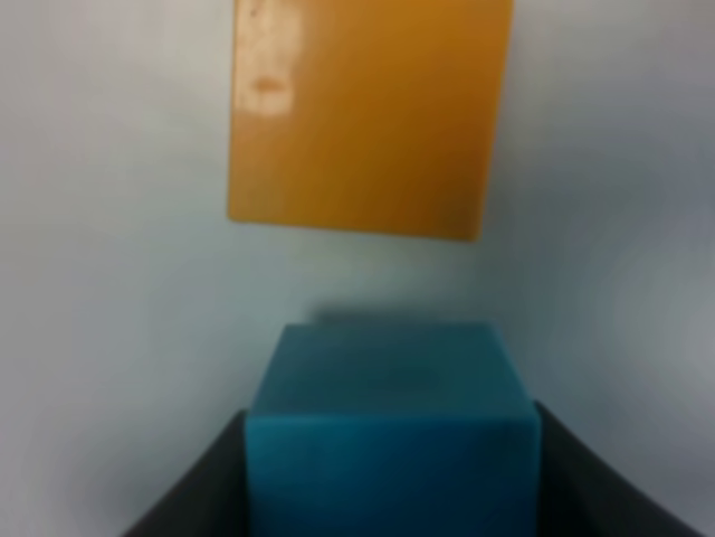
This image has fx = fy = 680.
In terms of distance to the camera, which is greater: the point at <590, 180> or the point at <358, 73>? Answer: The point at <590, 180>
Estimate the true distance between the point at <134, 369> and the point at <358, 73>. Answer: 0.082m
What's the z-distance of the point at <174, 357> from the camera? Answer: 0.153m
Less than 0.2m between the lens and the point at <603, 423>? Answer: Yes
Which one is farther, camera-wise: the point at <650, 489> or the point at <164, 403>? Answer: The point at <164, 403>
